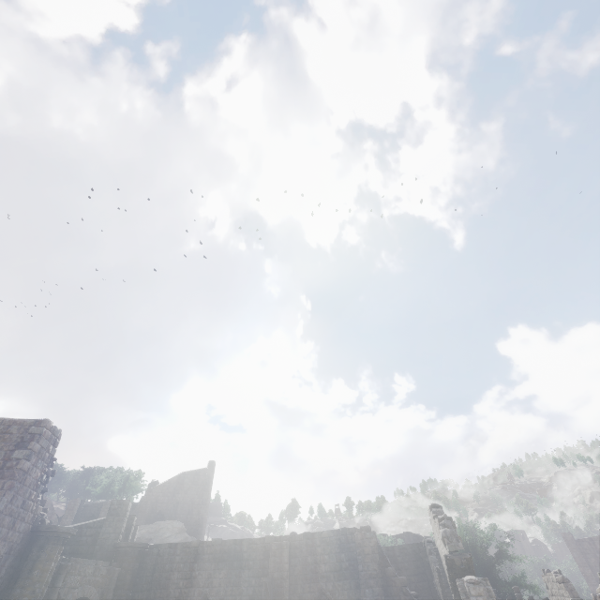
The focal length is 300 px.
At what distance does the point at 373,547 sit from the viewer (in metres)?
18.3

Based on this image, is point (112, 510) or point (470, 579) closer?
point (470, 579)

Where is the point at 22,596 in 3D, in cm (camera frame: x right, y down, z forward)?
(-1310, 1399, 1414)

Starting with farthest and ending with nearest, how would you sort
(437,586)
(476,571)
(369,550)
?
(476,571) > (437,586) > (369,550)

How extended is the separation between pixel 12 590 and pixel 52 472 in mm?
6199

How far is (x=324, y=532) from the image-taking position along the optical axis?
64.2 feet

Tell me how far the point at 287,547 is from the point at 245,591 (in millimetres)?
3448

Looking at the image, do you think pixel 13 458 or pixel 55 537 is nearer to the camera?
pixel 13 458

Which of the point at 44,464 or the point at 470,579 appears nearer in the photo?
the point at 470,579

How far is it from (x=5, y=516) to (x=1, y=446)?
10.4 feet

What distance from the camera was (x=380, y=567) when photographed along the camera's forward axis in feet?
57.8

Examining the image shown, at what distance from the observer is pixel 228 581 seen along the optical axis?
754 inches

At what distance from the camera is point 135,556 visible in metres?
20.6

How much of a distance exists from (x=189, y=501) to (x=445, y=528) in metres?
51.9

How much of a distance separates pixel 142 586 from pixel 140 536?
1077 inches

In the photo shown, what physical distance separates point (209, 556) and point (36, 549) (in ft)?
33.0

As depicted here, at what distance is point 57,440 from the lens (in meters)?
17.0

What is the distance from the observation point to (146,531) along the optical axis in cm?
4366

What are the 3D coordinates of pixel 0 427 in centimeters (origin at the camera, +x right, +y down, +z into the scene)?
(-1557, 660, 1559)

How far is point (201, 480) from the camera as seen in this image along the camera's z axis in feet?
175

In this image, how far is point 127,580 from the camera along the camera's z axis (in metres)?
19.7

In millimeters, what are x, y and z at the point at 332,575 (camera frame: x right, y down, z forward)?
(1956, 16638, 18141)

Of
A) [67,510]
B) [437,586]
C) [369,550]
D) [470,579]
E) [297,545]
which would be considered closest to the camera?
[470,579]
